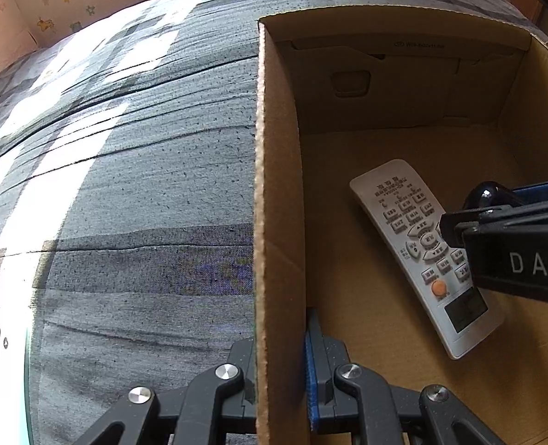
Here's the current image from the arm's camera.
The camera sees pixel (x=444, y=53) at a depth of 6 in.
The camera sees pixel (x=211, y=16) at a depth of 17 in.
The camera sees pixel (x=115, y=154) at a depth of 11 in.
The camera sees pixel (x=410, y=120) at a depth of 8 in.
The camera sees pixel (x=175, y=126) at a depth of 11 in.
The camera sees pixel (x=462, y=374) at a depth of 5 in.
